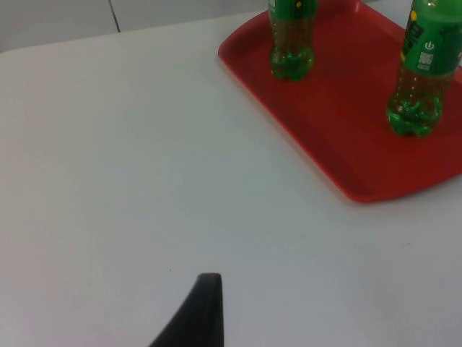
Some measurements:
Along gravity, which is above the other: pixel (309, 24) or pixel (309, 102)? Of pixel (309, 24) and pixel (309, 102), pixel (309, 24) is higher.
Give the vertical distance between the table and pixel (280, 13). Measured up from the table, pixel (280, 13) is at 10.5 cm.
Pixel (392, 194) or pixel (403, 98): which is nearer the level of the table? The one that's lower is pixel (392, 194).
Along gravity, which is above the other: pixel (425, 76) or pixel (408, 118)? The one that's higher is pixel (425, 76).
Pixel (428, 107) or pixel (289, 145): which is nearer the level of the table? The one that's lower is pixel (289, 145).
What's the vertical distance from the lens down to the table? The lens's height over the table is 39.6 cm.
